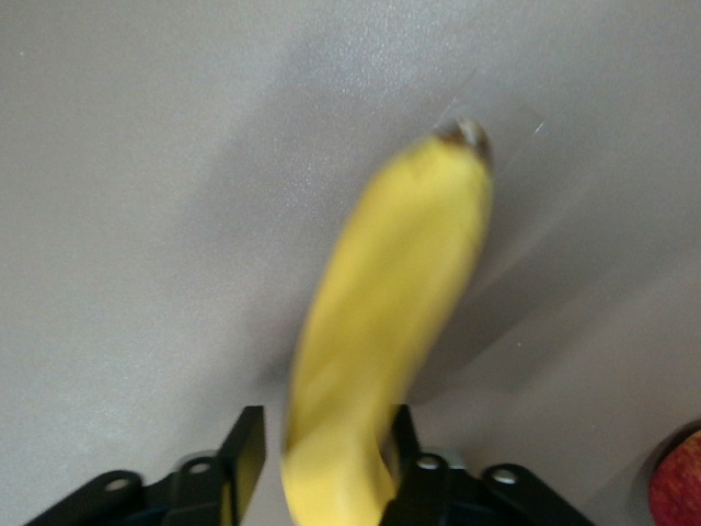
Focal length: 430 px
**Looking at this photo, would you say pixel 333,353 is nearer to the camera than pixel 484,505? True or false?**
false

**Can you tell me whether the yellow banana located at 383,318 or pixel 90,266 is closer to the camera?**
the yellow banana located at 383,318

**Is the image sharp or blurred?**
Somewhat blurred.

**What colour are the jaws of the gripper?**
The jaws of the gripper are black.

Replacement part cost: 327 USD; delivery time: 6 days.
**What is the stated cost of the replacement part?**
The stated cost of the replacement part is 327 USD.

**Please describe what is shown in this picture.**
A yellow banana is positioned between the black jaws of a gripper above a plain grey surface, with part of a red, round object visible at the right edge.

